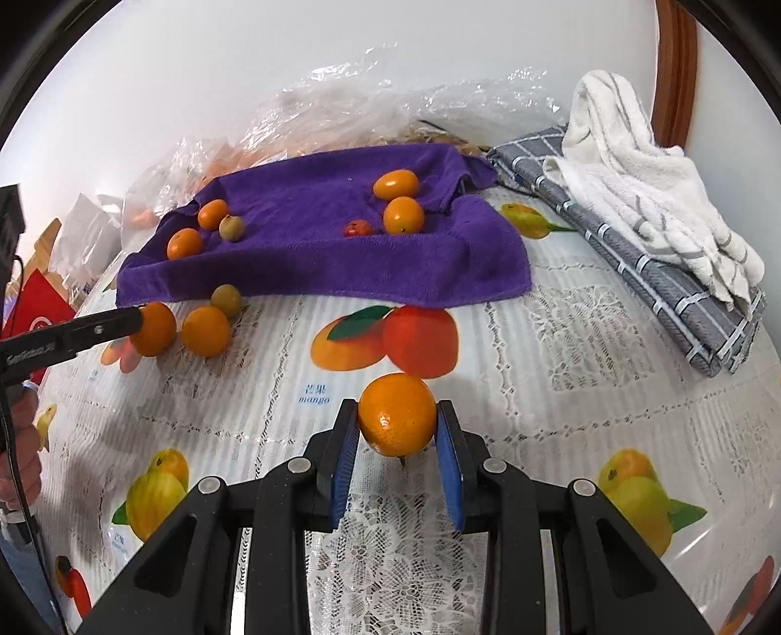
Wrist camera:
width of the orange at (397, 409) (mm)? 29 mm
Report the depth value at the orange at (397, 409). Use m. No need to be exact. 0.10 m
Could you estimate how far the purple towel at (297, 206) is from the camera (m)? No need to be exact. 0.29 m
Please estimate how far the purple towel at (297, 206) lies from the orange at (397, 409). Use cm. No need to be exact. 27 cm
